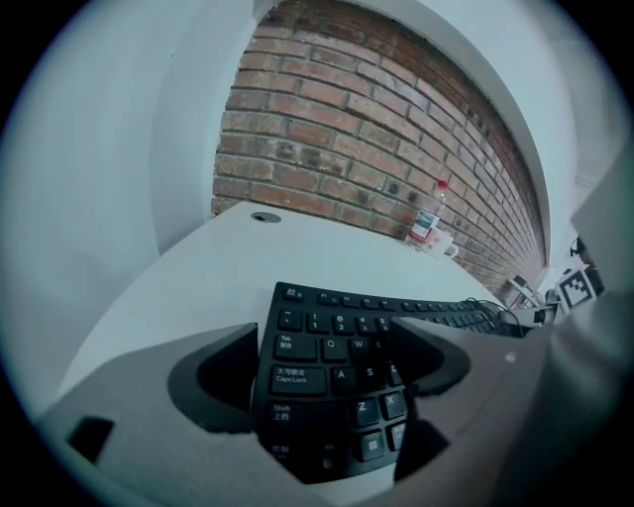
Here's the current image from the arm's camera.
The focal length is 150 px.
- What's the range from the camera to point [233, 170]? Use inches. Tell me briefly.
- Point [233, 170] has a depth from the camera of 13.0 inches.
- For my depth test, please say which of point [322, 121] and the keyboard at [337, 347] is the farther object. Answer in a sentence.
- Of the pair point [322, 121] and the keyboard at [337, 347], the one farther out is point [322, 121].
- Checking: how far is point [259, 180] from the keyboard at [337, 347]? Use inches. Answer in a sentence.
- The segment joining point [259, 180] and the keyboard at [337, 347] has a length of 15.8 inches.
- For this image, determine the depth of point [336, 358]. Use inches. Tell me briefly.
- Point [336, 358] has a depth from the camera of 3.3 inches.
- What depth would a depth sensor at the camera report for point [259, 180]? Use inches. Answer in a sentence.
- The distance from the camera to point [259, 180] comes out to 13.9 inches.
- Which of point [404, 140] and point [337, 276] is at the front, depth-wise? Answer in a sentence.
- Checking point [404, 140] against point [337, 276], the one with less depth is point [337, 276].
